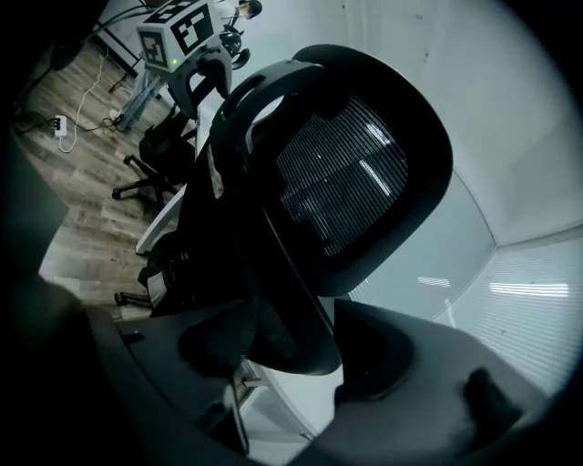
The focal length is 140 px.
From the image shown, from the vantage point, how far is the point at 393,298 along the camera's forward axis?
71.4 centimetres

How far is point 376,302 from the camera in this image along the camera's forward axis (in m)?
0.74
